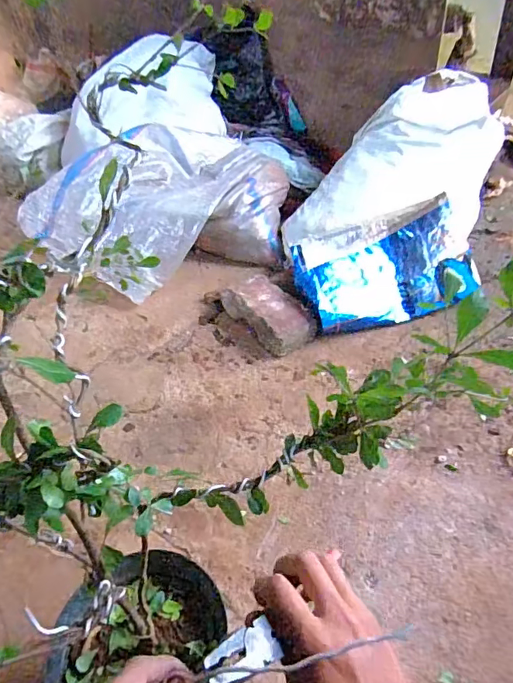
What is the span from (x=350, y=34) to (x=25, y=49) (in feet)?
5.748

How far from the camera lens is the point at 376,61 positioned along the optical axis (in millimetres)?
1276

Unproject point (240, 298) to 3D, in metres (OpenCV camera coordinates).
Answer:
(-0.033, -0.089, 0.997)

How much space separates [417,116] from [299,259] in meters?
0.419

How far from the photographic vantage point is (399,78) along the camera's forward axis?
125.0 cm

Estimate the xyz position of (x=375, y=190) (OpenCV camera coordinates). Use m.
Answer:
(0.262, -0.331, 1.055)

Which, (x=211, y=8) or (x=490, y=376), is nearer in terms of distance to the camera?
(x=490, y=376)

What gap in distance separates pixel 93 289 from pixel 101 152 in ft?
1.043

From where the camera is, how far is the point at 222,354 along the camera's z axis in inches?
37.74

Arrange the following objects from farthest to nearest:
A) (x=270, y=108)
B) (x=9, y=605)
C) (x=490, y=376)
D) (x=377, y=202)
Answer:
1. (x=270, y=108)
2. (x=377, y=202)
3. (x=490, y=376)
4. (x=9, y=605)

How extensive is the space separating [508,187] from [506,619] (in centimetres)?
116.3

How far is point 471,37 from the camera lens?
1282mm

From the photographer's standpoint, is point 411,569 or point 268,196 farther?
point 268,196

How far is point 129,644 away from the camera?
1.600 feet

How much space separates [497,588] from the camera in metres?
0.606

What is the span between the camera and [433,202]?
0.970m

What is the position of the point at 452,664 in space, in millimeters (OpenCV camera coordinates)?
(224, 368, 547)

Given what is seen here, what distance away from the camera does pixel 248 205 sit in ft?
3.738

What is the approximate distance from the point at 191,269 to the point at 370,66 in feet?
2.423

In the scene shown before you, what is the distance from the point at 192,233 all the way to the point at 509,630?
877 mm

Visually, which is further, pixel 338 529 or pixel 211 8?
pixel 211 8

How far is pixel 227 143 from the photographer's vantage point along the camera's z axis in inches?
49.97

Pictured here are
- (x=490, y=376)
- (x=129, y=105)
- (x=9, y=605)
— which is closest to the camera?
(x=9, y=605)
